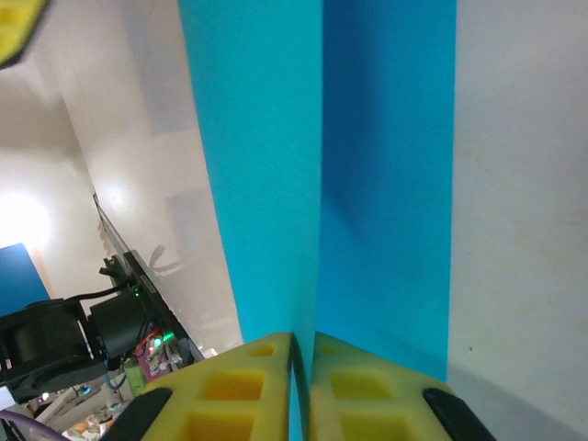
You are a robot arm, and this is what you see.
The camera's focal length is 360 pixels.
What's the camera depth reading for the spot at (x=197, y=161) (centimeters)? 16
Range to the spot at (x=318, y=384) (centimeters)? 7
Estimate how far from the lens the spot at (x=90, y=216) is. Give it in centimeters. 65
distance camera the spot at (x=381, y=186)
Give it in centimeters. 8
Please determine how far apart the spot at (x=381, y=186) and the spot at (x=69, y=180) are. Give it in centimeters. 66
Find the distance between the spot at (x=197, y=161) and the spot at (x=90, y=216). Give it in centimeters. 58
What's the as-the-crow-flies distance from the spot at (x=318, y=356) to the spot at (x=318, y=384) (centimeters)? 1
